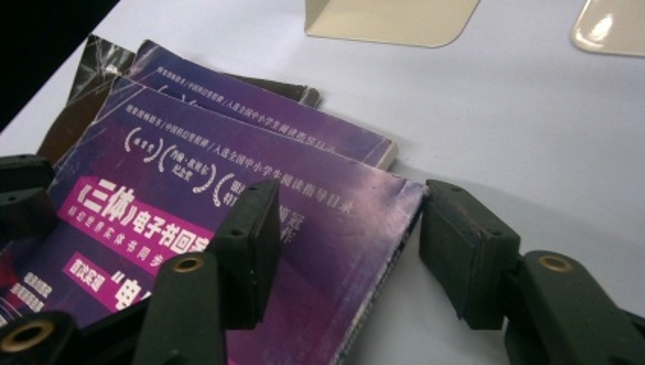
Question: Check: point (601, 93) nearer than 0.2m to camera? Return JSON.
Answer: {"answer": true}

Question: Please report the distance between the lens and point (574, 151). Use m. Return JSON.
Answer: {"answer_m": 0.10}

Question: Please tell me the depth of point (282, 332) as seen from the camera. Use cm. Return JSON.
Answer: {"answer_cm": 8}

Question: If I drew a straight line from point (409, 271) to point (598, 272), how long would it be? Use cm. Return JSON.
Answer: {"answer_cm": 5}

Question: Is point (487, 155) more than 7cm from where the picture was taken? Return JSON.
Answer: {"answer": true}

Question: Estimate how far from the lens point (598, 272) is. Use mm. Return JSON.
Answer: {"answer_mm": 87}

